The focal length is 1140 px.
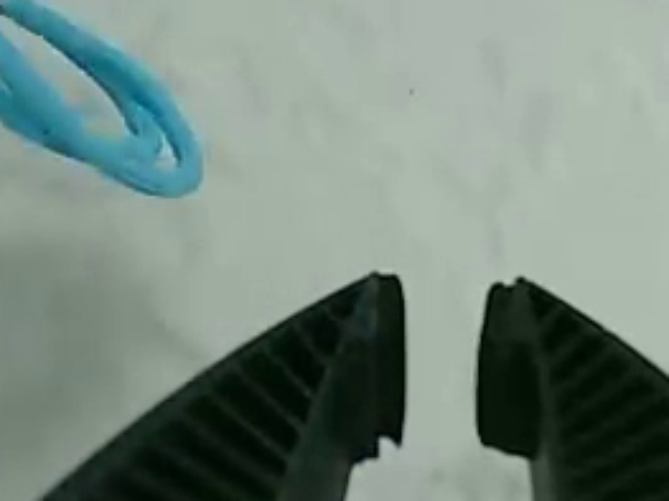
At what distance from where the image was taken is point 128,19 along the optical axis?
0.31 meters

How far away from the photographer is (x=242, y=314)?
0.935 feet

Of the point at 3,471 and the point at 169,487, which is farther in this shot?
the point at 3,471

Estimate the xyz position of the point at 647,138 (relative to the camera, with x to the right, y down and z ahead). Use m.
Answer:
(0.078, -0.028, 0.278)

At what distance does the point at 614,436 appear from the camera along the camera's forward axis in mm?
107

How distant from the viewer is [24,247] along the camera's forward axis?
0.977 ft

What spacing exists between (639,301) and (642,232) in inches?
0.67

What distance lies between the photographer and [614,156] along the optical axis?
279mm

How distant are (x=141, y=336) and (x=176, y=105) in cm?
5.7

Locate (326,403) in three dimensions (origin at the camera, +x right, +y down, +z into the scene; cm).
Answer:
(-0.1, 1.5, 11.6)

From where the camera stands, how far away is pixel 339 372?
120 millimetres

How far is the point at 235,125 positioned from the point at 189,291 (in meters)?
0.04

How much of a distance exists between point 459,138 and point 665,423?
0.607ft

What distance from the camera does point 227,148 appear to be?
296mm

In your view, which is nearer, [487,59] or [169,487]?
[169,487]

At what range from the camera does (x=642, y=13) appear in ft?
0.94

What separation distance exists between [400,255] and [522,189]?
0.113 ft

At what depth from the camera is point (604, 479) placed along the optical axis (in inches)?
3.95

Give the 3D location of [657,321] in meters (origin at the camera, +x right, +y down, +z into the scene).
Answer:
(0.077, 0.017, 0.268)

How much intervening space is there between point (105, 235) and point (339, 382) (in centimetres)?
18.5
